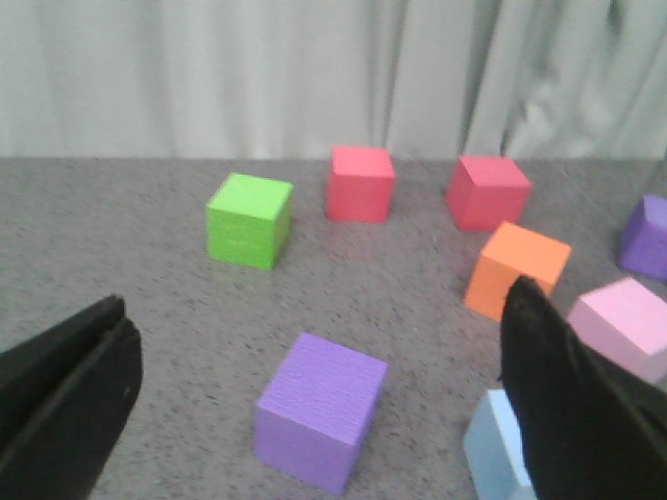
Q: Does the camera see the purple cube at (320, 409) from a shorter distance than pixel (503, 356)? Answer yes or no.
A: No
Q: From where this photo was taken, how far away is pixel (497, 264) (m)?
A: 0.411 m
Q: how much deeper in the frame is pixel (202, 282) than pixel (511, 433)
Report lengths in m.
A: 0.156 m
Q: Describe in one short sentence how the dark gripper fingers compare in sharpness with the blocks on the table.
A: The gripper fingers look blurry, while the blocks are fairly sharp.
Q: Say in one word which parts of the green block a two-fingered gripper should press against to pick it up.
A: Sides
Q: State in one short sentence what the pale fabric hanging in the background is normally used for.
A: It looks like a curtain, which is normally used to block light or screen off an area.
